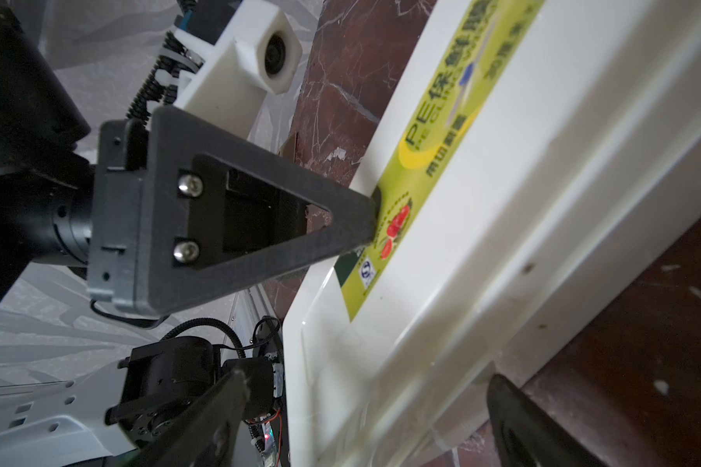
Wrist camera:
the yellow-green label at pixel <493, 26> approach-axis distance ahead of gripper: 24 millimetres
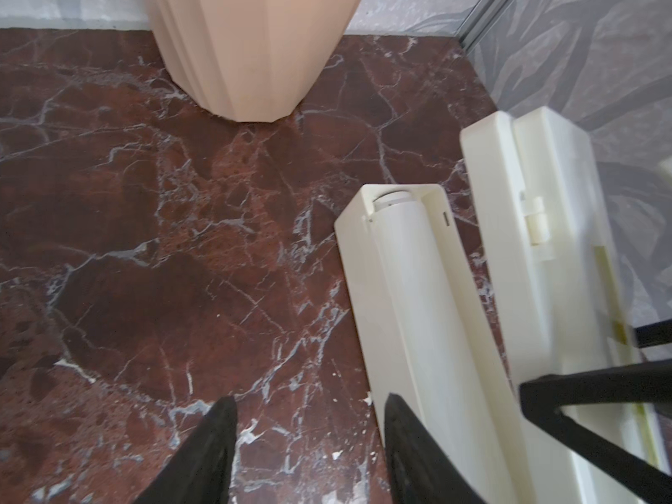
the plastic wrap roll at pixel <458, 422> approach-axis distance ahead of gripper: 60 millimetres
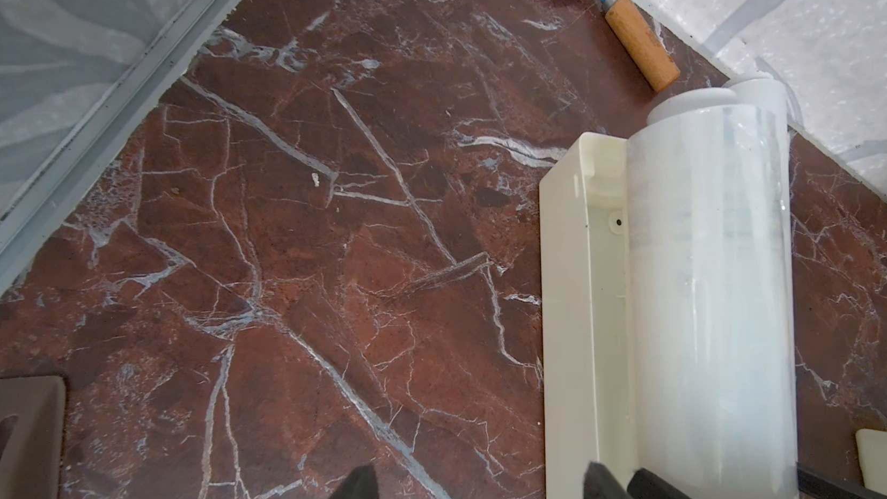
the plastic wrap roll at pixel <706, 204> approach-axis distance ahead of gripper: 91 millimetres
